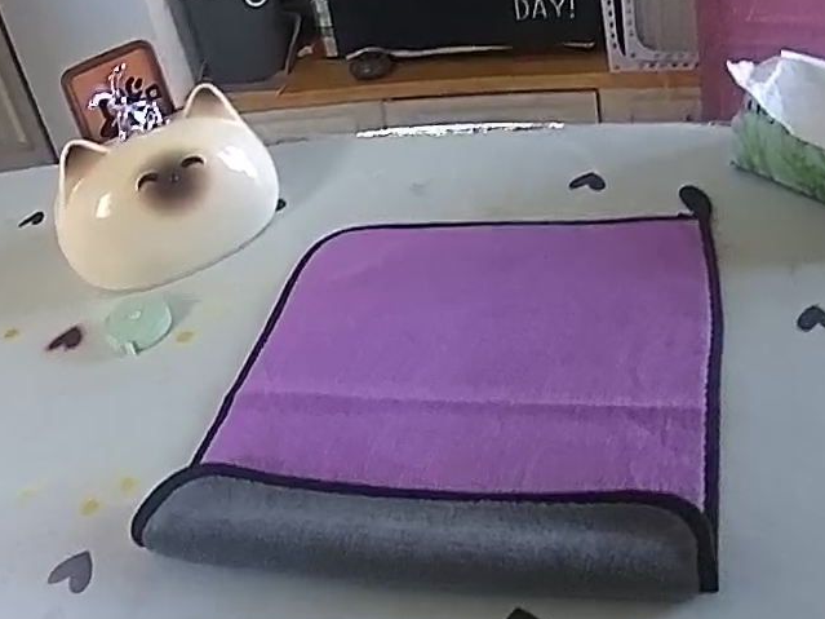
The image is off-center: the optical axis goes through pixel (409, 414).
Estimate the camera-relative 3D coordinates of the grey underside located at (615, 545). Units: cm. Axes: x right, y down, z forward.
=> (9.6, 6.3, 44.4)
